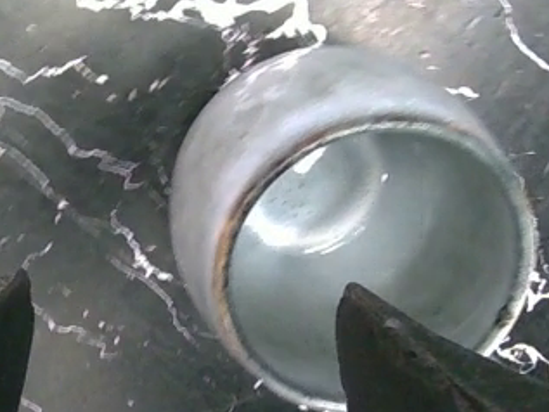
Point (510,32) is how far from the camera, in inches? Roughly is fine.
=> 10 in.
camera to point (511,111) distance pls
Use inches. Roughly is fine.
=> 10 in.
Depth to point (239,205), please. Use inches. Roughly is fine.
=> 6 in.
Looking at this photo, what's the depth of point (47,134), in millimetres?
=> 229 mm.
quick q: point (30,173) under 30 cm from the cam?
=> Yep.
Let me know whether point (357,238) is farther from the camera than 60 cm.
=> Nope.
